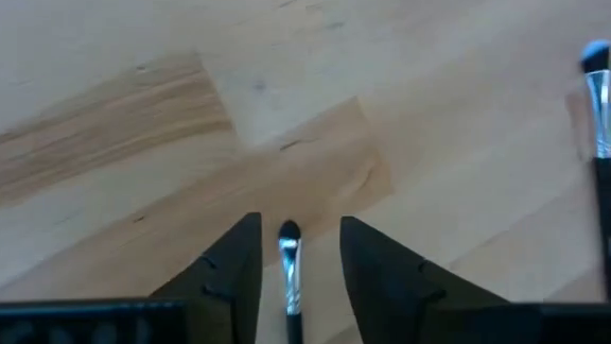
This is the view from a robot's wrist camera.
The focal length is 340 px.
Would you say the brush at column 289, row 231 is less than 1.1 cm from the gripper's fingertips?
no
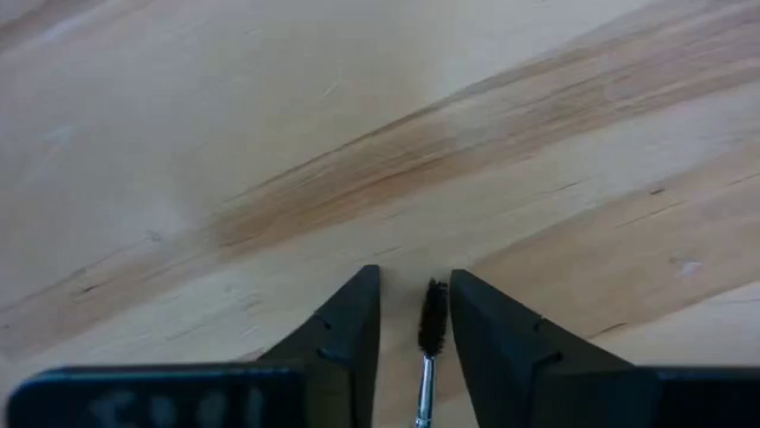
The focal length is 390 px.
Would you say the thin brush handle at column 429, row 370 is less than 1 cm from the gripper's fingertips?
no
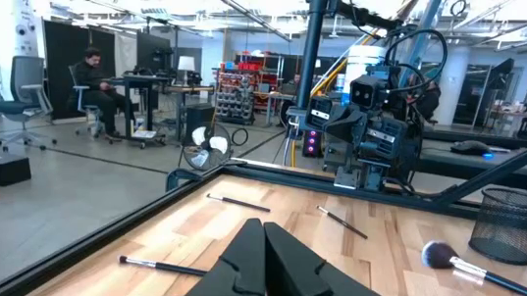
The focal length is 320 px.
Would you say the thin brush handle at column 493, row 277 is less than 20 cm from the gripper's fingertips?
no
